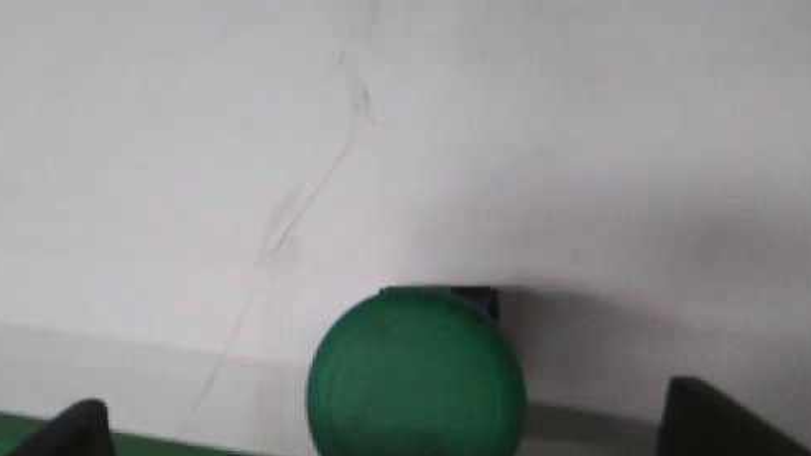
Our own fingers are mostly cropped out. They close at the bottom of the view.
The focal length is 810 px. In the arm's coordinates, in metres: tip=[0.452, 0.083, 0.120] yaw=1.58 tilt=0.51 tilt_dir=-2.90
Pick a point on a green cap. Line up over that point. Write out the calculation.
Green cap: pixel (418, 397)
Where the gripper would land: (418, 431)
Error right in the picture: about 0.000 m
Error up in the picture: about 0.006 m
Picture right, in the arm's axes = (cos(yaw), sin(yaw)) = (cos(1.58), sin(1.58)) = (-0.009, 1.000)
Picture up, in the arm's axes = (-sin(yaw), cos(yaw)) = (-1.000, -0.009)
Move = error right * picture right + error up * picture up = 0.000 * (-0.009, 1.000) + 0.006 * (-1.000, -0.009) = (-0.006, 0.000) m
Goal = tip + move = (0.452, 0.083) + (-0.006, 0.000) = (0.446, 0.083) m
Length of the move = sqrt((-0.006)^2 + 0.000^2) = 0.006 m
Already lined up (within 0.02 m)? 0.006 < 0.02, so yes
